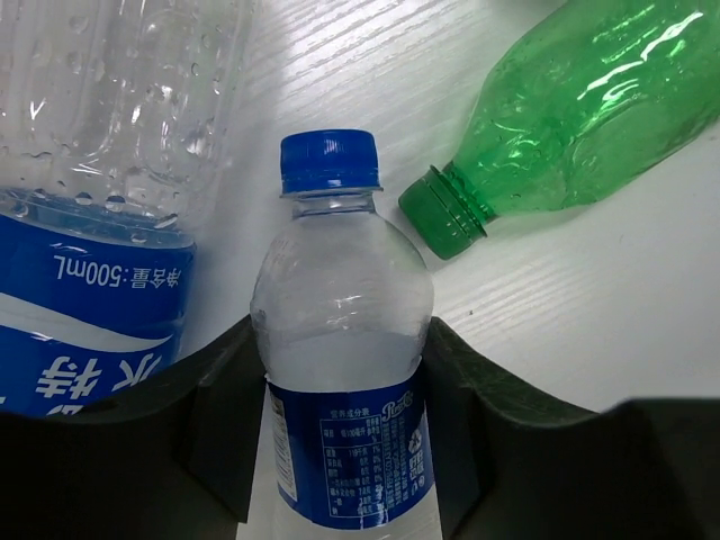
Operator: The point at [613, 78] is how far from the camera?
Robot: around 13.2 cm
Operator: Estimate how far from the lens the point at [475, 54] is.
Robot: around 16.7 cm
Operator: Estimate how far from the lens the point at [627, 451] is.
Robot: around 3.9 cm
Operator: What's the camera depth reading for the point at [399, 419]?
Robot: around 12.0 cm
